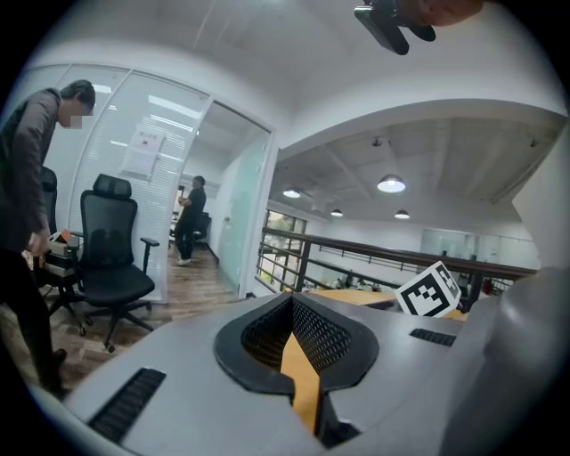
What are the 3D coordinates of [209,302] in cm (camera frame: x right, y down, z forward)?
(-90.3, 84.8, 131.0)

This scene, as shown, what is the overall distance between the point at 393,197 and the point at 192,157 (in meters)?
7.032

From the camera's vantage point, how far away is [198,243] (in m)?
3.637

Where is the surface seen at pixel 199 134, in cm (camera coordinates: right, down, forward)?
(-236.8, -251.1, 280.6)

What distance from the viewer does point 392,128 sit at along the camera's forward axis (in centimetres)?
183.5

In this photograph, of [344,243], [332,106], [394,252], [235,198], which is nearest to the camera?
[394,252]

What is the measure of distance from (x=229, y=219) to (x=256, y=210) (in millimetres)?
755

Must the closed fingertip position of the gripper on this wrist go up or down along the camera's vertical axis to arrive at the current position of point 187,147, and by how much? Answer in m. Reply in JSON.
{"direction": "up", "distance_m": 0.850}

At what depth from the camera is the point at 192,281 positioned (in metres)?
1.640

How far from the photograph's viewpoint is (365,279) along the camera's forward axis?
859mm

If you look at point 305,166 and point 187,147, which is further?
point 305,166

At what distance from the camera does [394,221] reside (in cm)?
461.3

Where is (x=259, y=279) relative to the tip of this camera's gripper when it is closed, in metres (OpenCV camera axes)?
(-0.413, 0.657, 1.695)

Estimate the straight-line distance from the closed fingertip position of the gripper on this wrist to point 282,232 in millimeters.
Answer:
1451

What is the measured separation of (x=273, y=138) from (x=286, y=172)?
10.046 ft

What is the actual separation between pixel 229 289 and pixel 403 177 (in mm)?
5194

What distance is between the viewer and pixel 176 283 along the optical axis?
56.63 inches

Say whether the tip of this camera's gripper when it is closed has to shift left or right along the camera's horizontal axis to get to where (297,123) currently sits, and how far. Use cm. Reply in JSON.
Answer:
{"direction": "right", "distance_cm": 11.0}

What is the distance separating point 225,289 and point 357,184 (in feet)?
15.805

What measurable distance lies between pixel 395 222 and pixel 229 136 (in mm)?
6395

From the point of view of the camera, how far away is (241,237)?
1683 mm

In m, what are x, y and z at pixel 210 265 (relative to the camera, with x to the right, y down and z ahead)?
(-1.558, 0.748, 2.440)

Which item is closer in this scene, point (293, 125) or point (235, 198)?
point (293, 125)

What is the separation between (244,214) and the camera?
5.649 feet

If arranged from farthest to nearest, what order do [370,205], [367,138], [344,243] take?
[370,205] → [367,138] → [344,243]

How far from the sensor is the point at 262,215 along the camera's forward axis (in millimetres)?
1670

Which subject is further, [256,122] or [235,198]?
[235,198]
